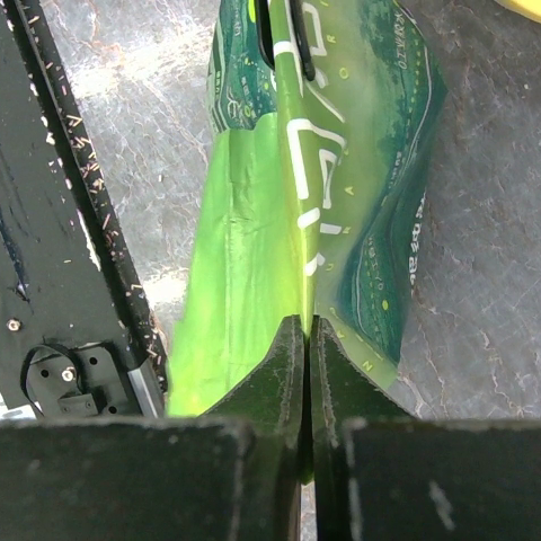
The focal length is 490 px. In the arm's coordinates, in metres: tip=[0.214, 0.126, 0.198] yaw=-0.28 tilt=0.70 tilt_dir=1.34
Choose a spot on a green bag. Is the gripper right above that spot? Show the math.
Green bag: at (311, 209)
Going straight down, the gripper lands at: (322, 247)
Offset right in the image ≈ 0.003 m
Offset up in the image ≈ 0.038 m
Image right, in the arm's axes = (cos(yaw), sin(yaw)) = (cos(-0.28), sin(-0.28)) = (0.961, -0.276)
Image up, in the arm's axes = (-sin(yaw), cos(yaw)) = (0.276, 0.961)
Move = offset right × image right + offset up × image up = 0.003 × (0.961, -0.276) + 0.038 × (0.276, 0.961) = (0.013, 0.036) m
Target = tip + move = (0.214, 0.126) + (0.013, 0.036) = (0.227, 0.162) m
Distance to move = √(0.013² + 0.036²) = 0.038 m
Lined up (within 0.02 m)? 0.038 ≥ 0.02, so no
